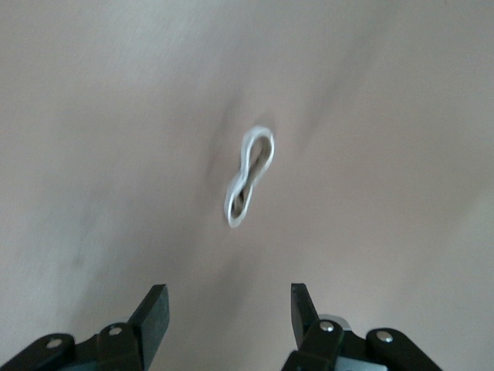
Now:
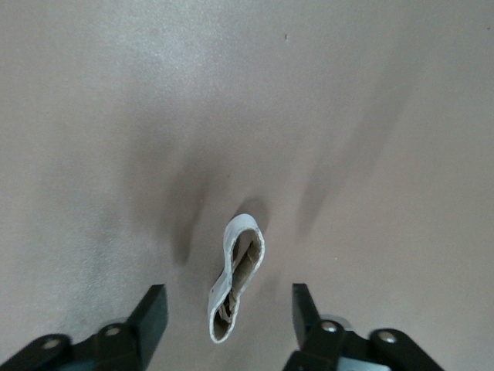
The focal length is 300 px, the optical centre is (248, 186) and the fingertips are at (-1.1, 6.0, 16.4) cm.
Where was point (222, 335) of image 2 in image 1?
[236, 216]
